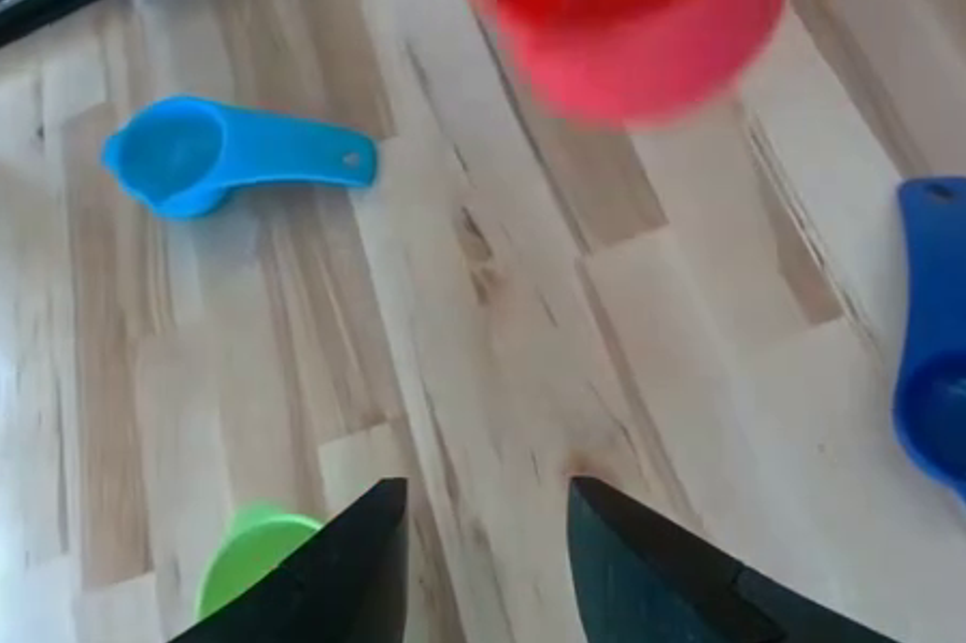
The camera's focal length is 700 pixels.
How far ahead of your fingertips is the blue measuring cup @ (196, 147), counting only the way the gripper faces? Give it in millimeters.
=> 284mm along the approach axis.
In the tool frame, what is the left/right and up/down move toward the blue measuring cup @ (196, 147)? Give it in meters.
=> Aligning the claw with the blue measuring cup @ (196, 147) in the gripper frame takes 0.134m left and 0.051m up.
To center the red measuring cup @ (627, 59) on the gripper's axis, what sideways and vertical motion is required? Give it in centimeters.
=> Aligning the claw with the red measuring cup @ (627, 59) in the gripper frame takes 3.5cm right and 7.3cm up.
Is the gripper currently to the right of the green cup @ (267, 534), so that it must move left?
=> yes
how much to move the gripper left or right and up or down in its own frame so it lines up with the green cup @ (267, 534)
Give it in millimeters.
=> To center the green cup @ (267, 534) on the tool axis, the gripper moves 76mm left and 92mm down.
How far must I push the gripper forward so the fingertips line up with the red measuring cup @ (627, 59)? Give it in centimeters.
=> Roughly 8.1cm.
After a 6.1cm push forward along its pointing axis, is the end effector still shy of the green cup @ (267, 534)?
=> yes
